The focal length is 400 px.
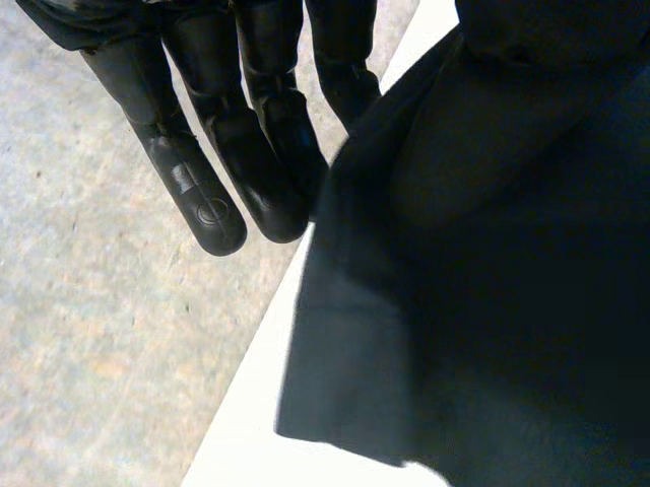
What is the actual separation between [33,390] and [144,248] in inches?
8.04

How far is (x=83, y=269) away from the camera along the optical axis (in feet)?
1.547

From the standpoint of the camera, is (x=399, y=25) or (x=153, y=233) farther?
(x=399, y=25)

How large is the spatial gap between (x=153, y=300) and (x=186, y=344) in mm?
72

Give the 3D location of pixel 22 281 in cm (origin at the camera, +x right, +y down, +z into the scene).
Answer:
(-34.5, 3.9, 44.9)

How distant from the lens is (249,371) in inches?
20.02

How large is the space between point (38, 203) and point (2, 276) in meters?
0.090

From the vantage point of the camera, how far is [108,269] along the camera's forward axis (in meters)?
0.482

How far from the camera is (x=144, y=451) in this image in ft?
1.672

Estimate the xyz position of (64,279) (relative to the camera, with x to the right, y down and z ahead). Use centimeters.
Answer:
(-30.7, 3.8, 46.5)

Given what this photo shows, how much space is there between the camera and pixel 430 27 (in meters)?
0.532

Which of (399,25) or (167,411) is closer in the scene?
(167,411)

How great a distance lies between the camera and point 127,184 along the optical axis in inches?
19.06

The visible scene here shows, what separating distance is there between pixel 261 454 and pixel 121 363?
22.9 cm

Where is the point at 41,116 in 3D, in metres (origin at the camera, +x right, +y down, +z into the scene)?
(-0.322, -0.148, 0.446)

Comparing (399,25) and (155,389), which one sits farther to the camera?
(399,25)

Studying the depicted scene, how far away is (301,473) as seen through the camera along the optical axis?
0.314 m

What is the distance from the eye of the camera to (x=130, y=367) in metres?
0.497

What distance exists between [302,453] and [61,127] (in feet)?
1.439

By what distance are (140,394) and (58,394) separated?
90 millimetres

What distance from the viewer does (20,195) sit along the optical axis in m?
0.444
